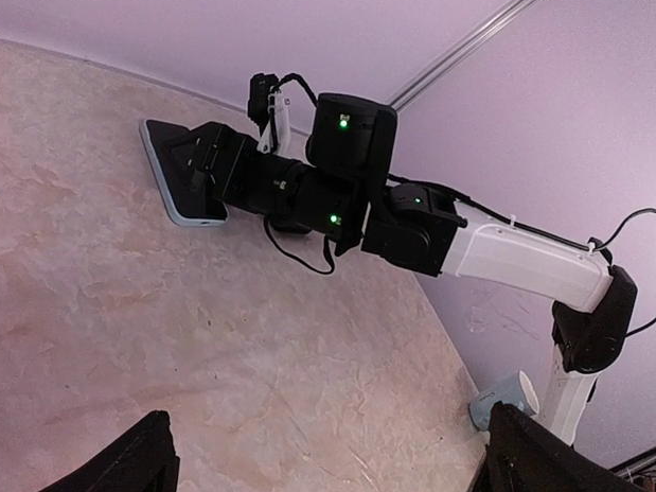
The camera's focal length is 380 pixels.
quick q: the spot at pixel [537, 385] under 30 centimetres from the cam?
no
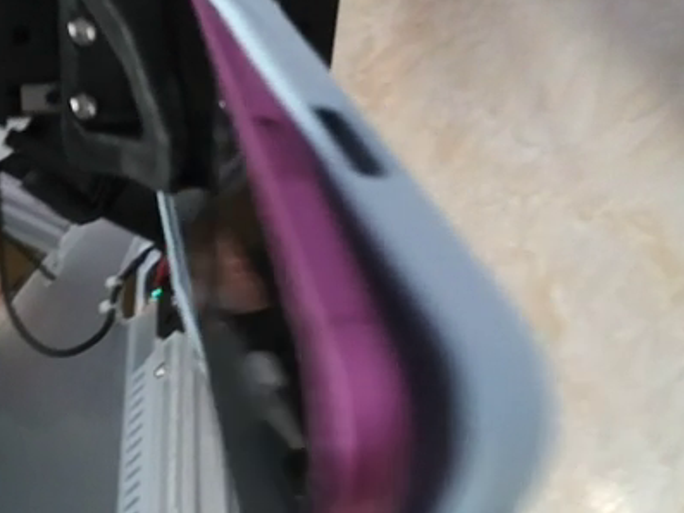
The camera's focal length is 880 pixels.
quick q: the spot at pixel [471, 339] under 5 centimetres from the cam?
no
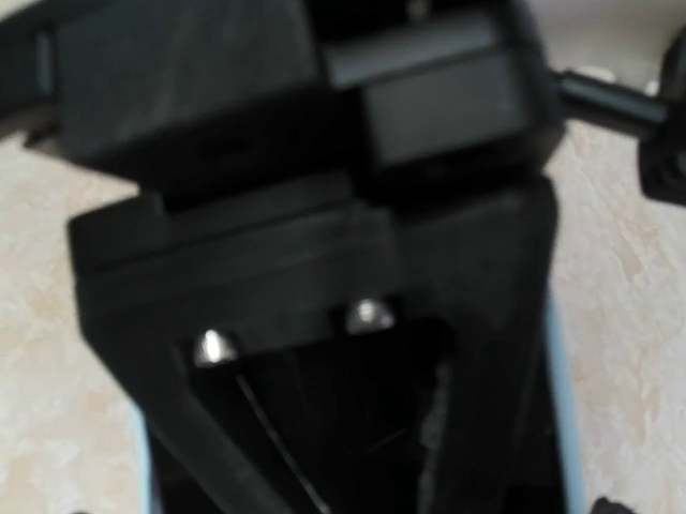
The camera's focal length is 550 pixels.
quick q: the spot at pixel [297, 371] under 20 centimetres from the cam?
yes
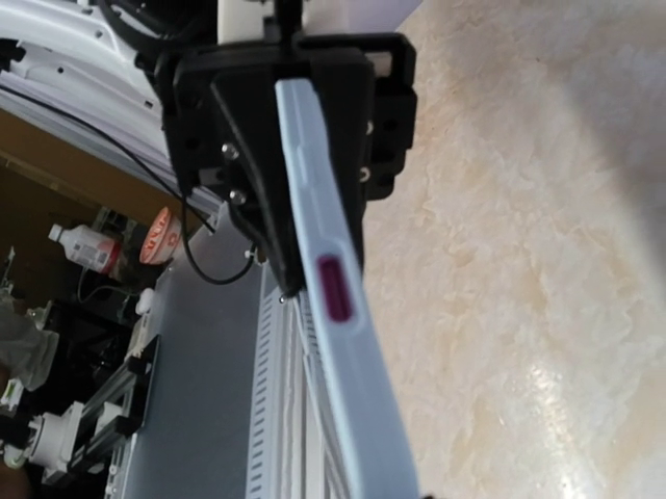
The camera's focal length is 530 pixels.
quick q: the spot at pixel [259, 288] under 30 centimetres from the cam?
no
